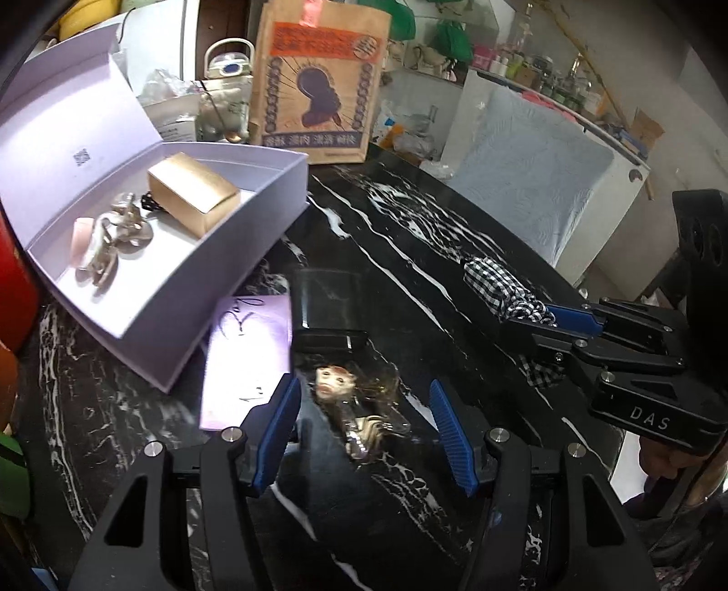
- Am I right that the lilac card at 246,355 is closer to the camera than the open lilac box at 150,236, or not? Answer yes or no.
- Yes.
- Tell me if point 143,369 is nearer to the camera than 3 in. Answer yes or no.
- No.
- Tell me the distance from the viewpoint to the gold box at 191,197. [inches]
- The depth is 7.4 in.
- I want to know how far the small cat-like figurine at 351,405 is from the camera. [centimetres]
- Roughly 14.0 cm from the viewpoint.
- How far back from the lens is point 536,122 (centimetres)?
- Maybe 57.7 cm.
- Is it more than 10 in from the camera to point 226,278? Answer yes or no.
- No.
